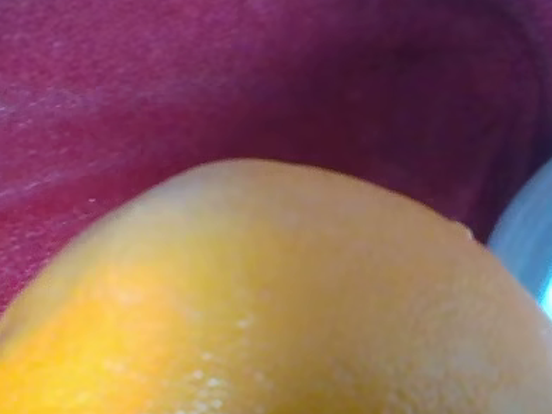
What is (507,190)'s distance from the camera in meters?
0.299

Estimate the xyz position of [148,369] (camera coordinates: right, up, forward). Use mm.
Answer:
(-11, -14, 74)

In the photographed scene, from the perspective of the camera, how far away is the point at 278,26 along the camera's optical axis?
0.259 meters

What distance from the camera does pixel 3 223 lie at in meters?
0.250

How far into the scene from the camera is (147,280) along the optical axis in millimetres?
79

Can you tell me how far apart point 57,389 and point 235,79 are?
19.2 centimetres

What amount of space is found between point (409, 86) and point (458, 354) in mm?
208

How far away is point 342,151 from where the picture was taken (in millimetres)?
278

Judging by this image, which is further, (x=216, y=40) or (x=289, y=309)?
(x=216, y=40)

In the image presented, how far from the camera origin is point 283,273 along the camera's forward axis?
3.06 inches

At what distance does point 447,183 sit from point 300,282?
0.733ft

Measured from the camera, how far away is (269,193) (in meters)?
0.086

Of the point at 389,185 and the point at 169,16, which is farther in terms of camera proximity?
the point at 389,185

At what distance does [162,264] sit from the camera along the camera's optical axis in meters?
0.080

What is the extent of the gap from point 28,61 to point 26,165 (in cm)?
3.0

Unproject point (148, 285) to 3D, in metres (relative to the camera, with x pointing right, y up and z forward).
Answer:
(-0.012, -0.007, 0.078)

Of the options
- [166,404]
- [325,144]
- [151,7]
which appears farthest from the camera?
[325,144]

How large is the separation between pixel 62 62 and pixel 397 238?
7.06 inches

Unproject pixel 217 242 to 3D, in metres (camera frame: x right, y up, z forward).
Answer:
(-0.005, -0.003, 0.080)

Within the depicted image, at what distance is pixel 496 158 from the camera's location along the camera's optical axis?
0.972 feet

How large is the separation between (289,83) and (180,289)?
7.65 inches

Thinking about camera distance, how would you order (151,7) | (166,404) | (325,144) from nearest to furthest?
(166,404)
(151,7)
(325,144)
